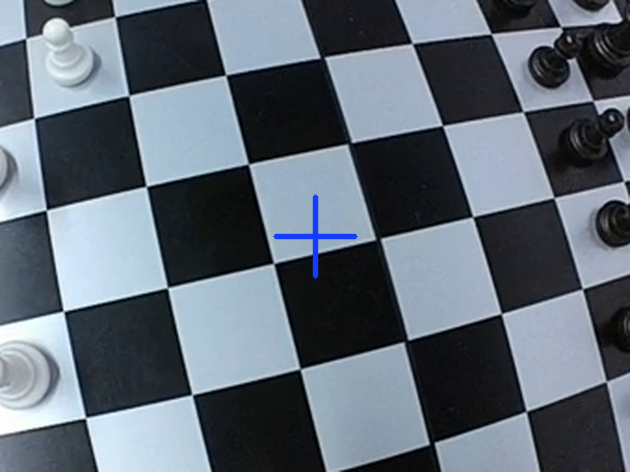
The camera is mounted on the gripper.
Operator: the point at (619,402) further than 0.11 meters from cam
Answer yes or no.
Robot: Yes
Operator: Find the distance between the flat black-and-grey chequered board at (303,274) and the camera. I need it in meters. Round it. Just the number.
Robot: 0.19
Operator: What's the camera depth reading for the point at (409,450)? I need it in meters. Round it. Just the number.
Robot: 0.18
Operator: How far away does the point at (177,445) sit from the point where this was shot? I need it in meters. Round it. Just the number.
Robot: 0.17
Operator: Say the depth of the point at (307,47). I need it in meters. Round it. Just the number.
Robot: 0.21
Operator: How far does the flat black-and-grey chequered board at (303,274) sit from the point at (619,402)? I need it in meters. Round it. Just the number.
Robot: 0.11
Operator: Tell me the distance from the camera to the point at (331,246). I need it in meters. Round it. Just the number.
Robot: 0.19
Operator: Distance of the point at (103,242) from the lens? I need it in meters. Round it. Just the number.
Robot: 0.18
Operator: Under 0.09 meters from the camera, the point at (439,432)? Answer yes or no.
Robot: No
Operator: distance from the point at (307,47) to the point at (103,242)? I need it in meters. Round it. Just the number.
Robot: 0.09
